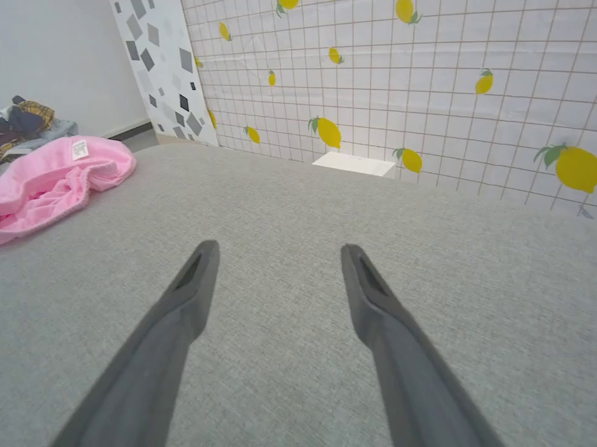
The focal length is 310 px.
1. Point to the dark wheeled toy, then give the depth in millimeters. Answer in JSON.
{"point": null, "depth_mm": null}
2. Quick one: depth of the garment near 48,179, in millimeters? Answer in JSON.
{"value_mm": 382}
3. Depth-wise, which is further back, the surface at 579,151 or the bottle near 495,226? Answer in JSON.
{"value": null}
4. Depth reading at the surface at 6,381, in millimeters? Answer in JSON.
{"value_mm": 180}
